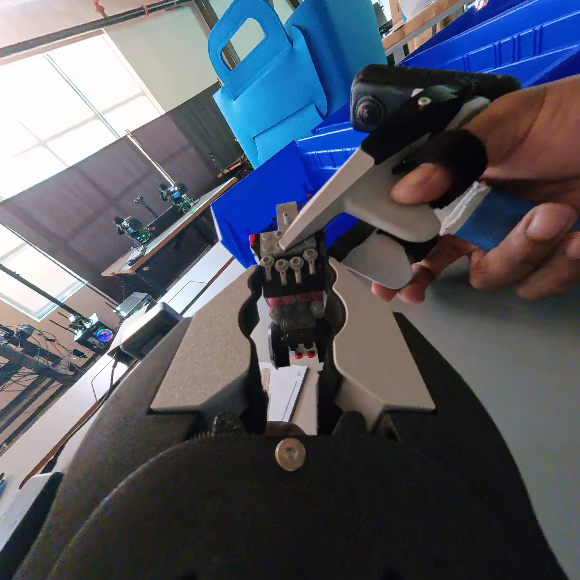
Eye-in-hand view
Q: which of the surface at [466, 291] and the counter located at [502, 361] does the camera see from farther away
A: surface at [466, 291]
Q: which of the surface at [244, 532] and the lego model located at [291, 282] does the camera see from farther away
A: lego model located at [291, 282]
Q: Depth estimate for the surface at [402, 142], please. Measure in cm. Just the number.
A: 12.5
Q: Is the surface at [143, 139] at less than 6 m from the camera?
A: yep
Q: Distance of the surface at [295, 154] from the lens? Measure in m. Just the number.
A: 0.490
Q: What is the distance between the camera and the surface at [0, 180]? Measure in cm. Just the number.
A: 261.9
